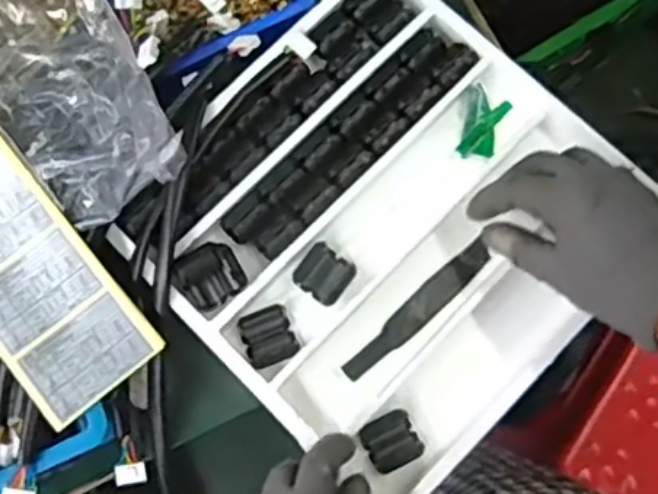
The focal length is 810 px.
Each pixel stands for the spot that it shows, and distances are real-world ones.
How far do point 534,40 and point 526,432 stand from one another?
55.3 cm

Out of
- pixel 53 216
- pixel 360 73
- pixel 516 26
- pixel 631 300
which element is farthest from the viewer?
pixel 516 26

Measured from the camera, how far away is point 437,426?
566 millimetres

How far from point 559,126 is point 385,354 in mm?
208

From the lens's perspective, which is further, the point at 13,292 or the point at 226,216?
the point at 226,216

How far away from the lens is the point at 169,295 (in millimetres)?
556

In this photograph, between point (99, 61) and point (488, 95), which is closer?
point (99, 61)

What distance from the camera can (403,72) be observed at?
23.52 inches

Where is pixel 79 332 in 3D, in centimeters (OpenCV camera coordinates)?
(-16.5, 5.7, 53.2)

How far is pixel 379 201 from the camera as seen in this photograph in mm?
597

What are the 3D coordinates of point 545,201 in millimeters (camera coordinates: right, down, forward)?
(130, -28, 499)

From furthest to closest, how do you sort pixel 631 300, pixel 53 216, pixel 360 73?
pixel 360 73 → pixel 53 216 → pixel 631 300

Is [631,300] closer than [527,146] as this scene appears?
Yes

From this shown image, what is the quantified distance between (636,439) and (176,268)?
0.60 m

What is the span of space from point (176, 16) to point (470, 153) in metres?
0.25

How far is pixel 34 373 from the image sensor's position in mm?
521

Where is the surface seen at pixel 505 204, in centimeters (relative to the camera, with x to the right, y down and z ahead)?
(11.1, -2.7, 52.3)

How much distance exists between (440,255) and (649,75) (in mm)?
1088

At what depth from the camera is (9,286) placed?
523 mm

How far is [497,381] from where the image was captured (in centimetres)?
56.5

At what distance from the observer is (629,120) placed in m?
1.51

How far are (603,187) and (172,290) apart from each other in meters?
0.29

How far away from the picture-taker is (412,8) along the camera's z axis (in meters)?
0.61
